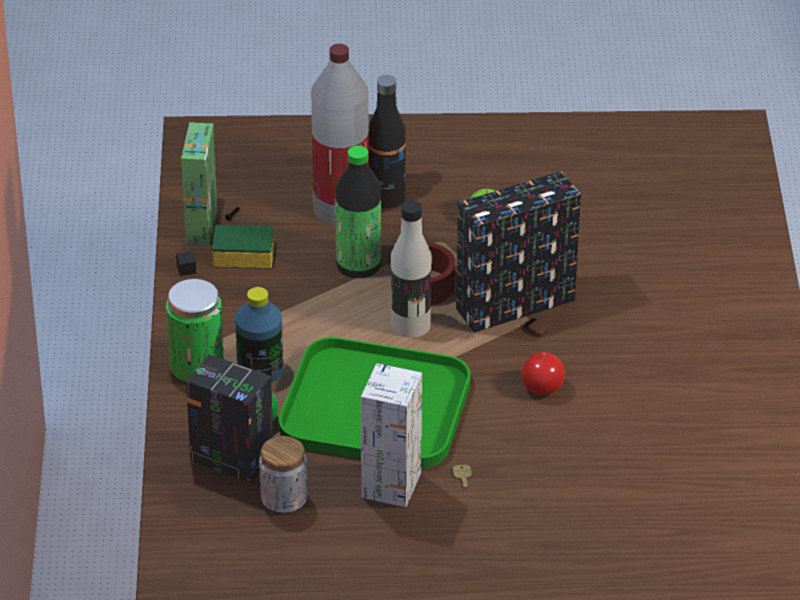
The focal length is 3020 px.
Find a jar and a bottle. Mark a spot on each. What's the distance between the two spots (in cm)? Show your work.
Jar: at (193, 325), depth ≈ 440.9 cm
Bottle: at (411, 276), depth ≈ 449.0 cm
Offset in the image plane ≈ 32.6 cm
Depth offset = 449.0 − 440.9 = 8.1 cm
Straight-line distance = √(offset in the image plane² + depth offset²) = √(32.6² + 8.1²) = 33.6 cm
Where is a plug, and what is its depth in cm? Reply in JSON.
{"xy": [537, 327], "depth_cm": 457.2}
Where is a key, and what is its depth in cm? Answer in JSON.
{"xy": [462, 473], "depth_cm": 434.4}
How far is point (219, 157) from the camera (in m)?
4.902
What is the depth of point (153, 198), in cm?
595.5
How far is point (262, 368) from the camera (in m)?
4.467
